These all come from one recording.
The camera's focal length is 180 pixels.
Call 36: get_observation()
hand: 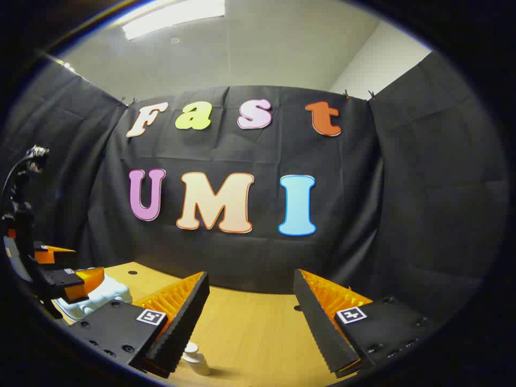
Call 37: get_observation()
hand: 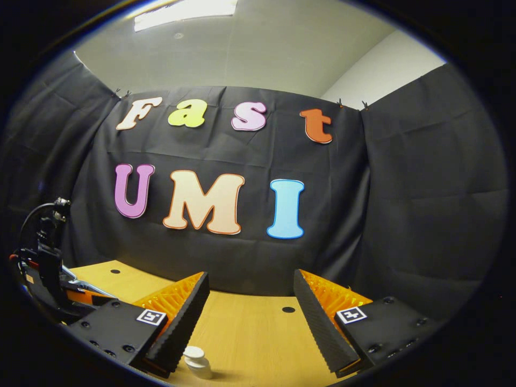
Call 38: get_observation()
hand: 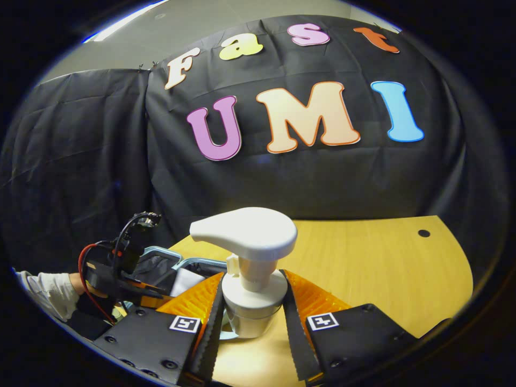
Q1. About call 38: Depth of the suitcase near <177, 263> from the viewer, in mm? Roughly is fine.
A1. 432 millimeters.

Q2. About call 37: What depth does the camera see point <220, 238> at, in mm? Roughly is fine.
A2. 753 millimeters.

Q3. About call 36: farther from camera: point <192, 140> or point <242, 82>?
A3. Point <242, 82>.

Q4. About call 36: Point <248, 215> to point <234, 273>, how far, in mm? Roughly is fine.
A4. 331 millimeters.

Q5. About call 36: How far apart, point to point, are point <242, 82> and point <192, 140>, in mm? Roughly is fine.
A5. 2232 millimeters.

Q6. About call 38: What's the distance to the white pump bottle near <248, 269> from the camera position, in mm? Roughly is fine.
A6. 89 millimeters.

